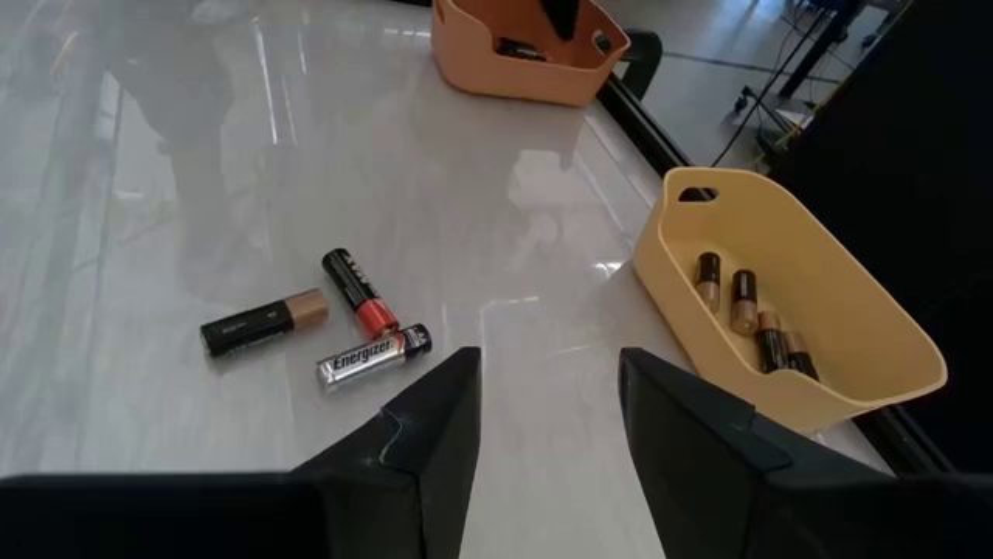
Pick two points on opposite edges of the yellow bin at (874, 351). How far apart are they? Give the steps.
True span ≈ 15.3 cm
Edges: (662, 198), (868, 410)
Span in the image = √((868 - 662)² + (410 - 198)²) = 296 px
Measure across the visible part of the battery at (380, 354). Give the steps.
True span ≈ 4.9 cm
Edges: (317, 378), (429, 336)
Span in the image = √((429 - 317)² + (378 - 336)²) = 120 px
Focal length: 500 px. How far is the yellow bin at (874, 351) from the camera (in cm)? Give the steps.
Depth = focal length × true span / span in the image = 500 × 15.3 / 296 = 25.8 cm
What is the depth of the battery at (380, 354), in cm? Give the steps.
Depth = focal length × true span / span in the image = 500 × 4.9 / 120 = 20.4 cm
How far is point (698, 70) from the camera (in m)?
2.996
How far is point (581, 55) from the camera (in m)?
0.456
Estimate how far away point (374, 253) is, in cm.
26.1
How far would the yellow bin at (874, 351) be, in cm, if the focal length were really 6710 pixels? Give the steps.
Depth = focal length × true span / span in the image = 6710 × 15.3 / 296 = 346.8 cm
